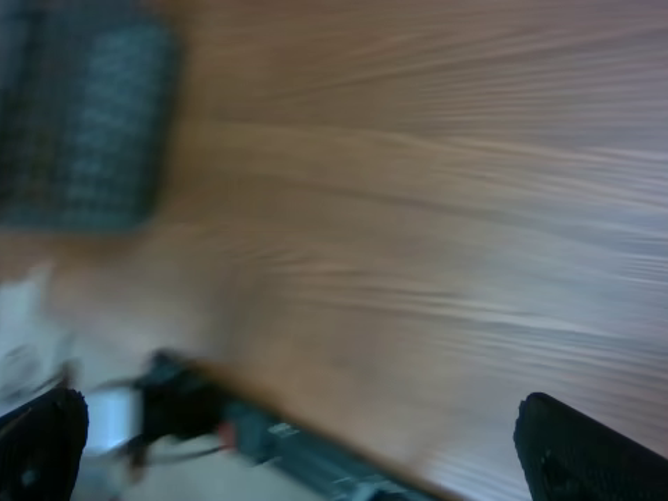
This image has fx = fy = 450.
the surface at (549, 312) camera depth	43.6 cm.
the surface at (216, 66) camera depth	70.0 cm.
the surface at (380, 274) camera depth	52.4 cm.
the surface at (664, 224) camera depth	40.0 cm.
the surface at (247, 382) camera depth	60.2 cm.
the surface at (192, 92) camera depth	71.9 cm.
